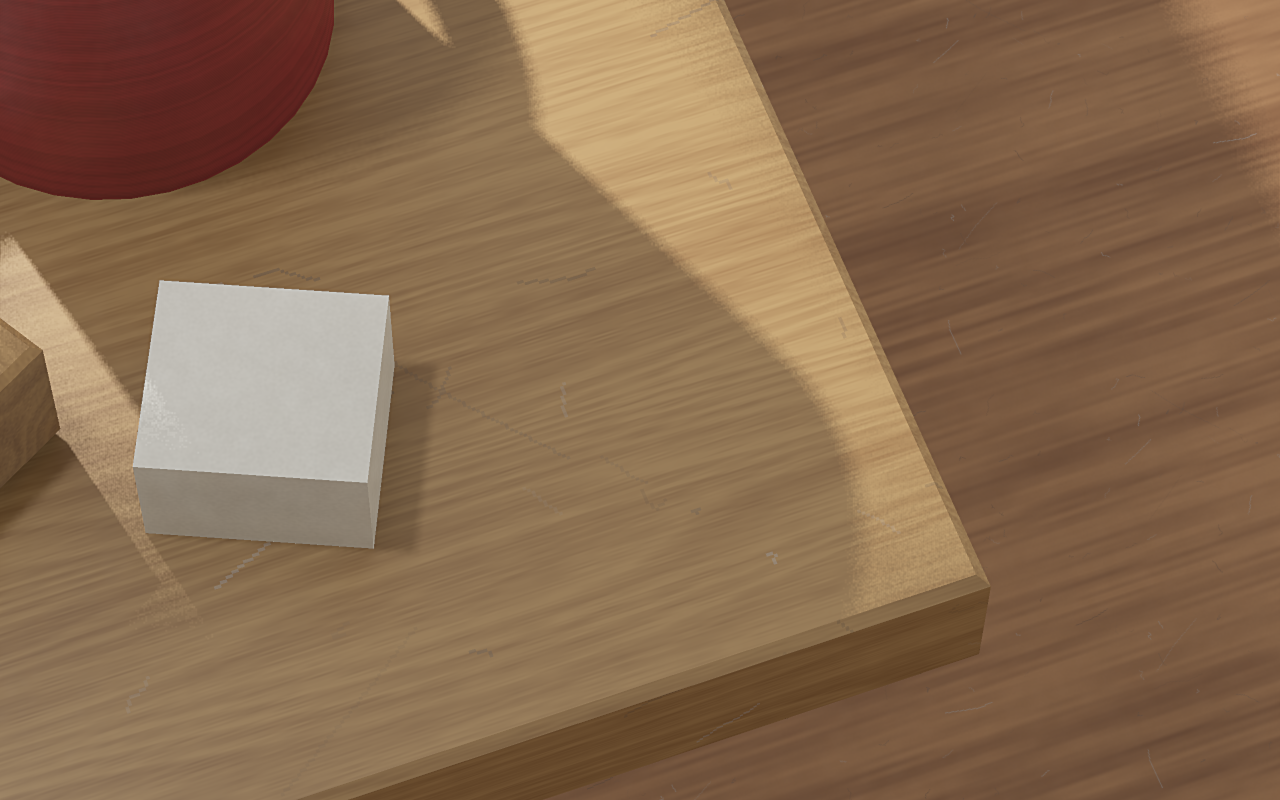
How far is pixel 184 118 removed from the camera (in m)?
0.744

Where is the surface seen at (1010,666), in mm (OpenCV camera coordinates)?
(120, 87, 1429)

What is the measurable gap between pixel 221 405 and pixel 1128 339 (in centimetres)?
80.9

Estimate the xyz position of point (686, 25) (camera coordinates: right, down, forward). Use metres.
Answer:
(0.008, -0.066, 0.779)

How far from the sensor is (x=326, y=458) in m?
0.710

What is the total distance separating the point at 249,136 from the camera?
0.760 metres

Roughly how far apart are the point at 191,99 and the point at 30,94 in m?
0.027

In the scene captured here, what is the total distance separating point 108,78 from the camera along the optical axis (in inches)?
28.64

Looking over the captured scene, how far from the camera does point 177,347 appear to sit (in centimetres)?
72.0

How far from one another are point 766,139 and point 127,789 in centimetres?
16.2

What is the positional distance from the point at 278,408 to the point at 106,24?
0.068m

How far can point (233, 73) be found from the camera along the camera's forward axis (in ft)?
2.432

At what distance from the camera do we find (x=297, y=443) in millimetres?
711

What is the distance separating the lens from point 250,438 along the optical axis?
2.335ft

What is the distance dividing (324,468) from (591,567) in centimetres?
4.9

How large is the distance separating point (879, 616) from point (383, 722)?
83 mm

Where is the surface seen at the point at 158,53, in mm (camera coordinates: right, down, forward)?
(-79, -57, 725)

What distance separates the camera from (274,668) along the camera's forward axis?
0.718 meters
